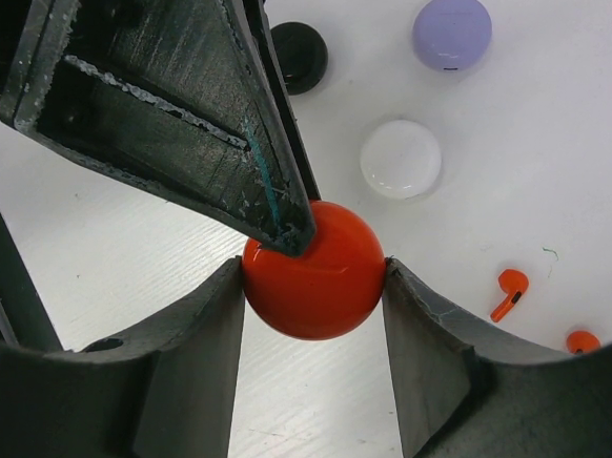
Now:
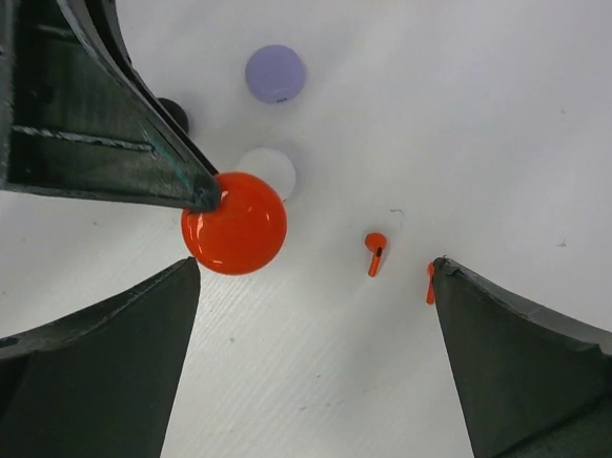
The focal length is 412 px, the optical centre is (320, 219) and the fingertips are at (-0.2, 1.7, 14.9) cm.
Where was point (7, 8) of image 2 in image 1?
out of view
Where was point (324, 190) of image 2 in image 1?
[468, 195]
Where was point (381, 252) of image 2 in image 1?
[518, 298]
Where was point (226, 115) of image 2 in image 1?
[374, 66]
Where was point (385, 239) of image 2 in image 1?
[526, 283]
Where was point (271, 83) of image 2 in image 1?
[444, 44]
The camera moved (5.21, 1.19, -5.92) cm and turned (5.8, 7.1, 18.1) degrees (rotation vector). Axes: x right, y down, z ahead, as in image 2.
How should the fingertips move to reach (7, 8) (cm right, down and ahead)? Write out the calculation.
Same point in image 1: out of view, so can't triangulate
Depth by eye ≈ 13.9 cm
Right of the camera ≈ -10.7 cm
Down from the camera ≈ -7.2 cm
Offset = (right, down, depth) − fingertips = (-10.7, -7.2, 13.9) − (-0.2, 1.7, 14.9) = (-10.5, -8.9, -1.0) cm
Is that point where the fingertips would close? no
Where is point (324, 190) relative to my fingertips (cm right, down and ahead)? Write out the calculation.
Same point in image 1: (468, 195)
Lens distortion: small
Without the rotation = (468, 195) rotated by (-5.8, -7.1, -18.1) degrees = (405, 201)
Shift in x = 405 − 324 = 81 px
Pixels from centre = 405 − 320 = 85 px
Depth = (focal length × move right − pixels from centre × move ahead) / shift = (412 × 5.21 − 85 × (-5.92)) / 81 = (2146.52 − (-503.2)) / 81 = 2649.72 / 81 = 32.7 cm
Right of the camera = (x − centre x) × depth / focal length = (324 − 320) × 32.7 / 412 = 0.3 cm
Down from the camera = (y − centre y) × depth / focal length = (190 − 219) × 32.7 / 412 = -2.3 cm
Offset = (right, down, depth) − fingertips = (0.3, -2.3, 32.7) − (-0.2, 1.7, 14.9) = (0.5, -4.0, 17.8) cm
Is that point where the fingertips would close? no
